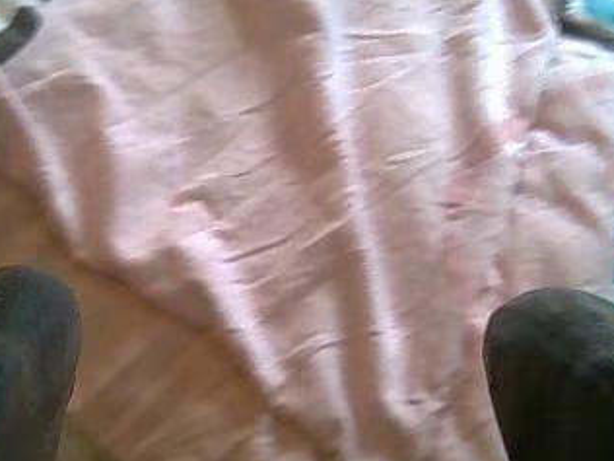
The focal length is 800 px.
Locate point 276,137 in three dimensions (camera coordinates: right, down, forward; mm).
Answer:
(-13, -38, 330)

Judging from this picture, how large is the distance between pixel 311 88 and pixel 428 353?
124 millimetres

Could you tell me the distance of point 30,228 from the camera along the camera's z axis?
29.0cm

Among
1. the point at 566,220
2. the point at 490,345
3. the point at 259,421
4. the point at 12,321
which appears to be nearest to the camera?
the point at 12,321

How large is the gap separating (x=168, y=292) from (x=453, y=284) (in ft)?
0.35

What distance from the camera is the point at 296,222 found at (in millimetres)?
311

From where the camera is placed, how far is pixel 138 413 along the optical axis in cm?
28.5

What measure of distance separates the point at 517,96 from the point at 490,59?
0.080ft

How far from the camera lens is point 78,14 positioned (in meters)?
0.33

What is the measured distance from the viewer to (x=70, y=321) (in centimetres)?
9.8

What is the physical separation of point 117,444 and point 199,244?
0.269 feet

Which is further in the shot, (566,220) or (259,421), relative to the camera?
(566,220)

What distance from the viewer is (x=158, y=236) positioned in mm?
295

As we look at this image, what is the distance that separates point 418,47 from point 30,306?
30.7 centimetres

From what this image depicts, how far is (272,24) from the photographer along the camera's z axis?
354mm

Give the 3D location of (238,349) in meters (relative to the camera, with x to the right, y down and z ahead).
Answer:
(-0.026, 0.044, 0.283)

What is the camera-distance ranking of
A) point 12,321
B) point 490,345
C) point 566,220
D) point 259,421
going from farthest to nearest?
point 566,220 → point 259,421 → point 490,345 → point 12,321

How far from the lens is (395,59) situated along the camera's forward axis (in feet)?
1.19

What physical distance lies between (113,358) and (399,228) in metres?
0.12

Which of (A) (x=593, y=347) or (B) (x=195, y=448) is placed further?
(B) (x=195, y=448)

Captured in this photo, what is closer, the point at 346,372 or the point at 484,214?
the point at 346,372

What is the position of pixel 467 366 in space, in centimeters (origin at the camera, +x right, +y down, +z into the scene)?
(5.7, 5.0, 28.7)

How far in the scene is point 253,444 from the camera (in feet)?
0.92
